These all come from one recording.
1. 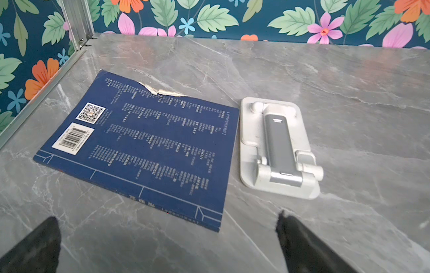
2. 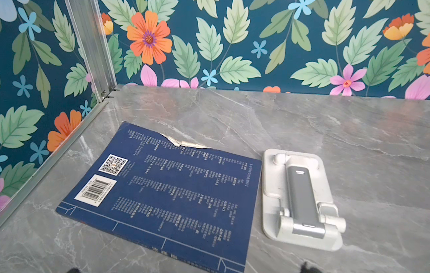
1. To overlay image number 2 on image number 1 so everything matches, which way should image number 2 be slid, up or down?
Up.
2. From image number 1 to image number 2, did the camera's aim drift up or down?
Up.
